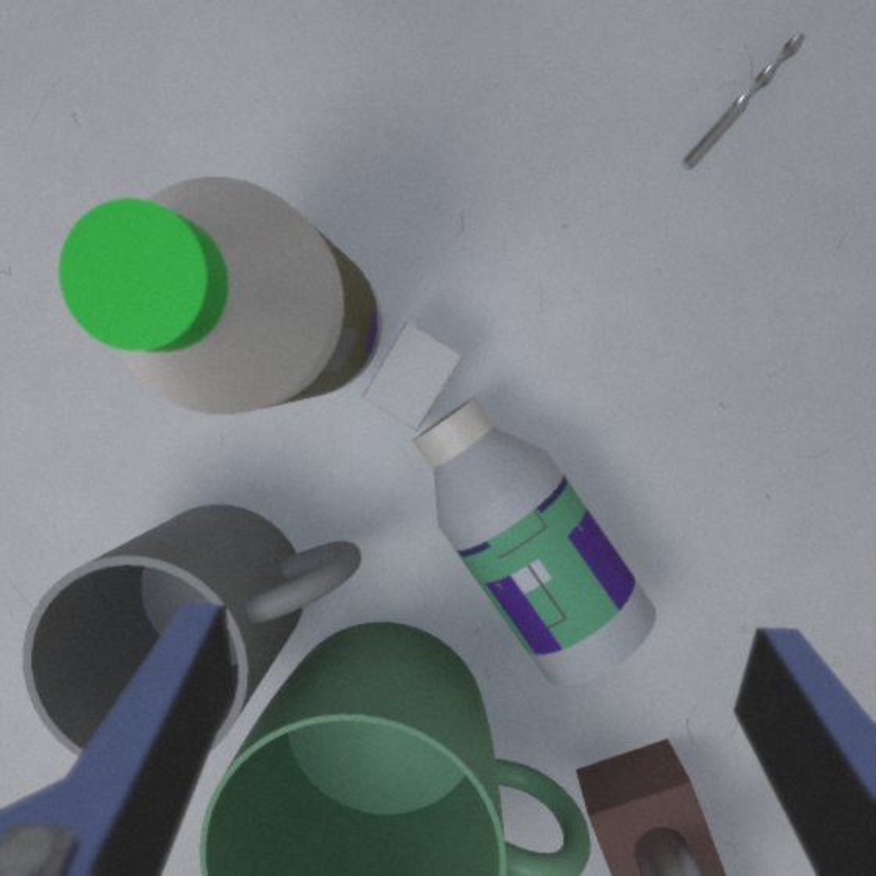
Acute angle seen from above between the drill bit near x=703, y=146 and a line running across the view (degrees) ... 48
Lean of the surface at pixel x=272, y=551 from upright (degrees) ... 0
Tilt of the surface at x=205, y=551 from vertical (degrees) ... 0
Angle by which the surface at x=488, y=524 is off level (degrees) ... 15
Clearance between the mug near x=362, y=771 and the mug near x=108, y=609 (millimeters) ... 7
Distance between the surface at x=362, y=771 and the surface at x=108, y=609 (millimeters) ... 132
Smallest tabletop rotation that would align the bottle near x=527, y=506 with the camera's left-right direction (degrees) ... 55
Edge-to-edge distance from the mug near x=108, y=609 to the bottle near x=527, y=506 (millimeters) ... 31
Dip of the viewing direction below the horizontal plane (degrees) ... 83
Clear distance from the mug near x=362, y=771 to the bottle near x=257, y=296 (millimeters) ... 98
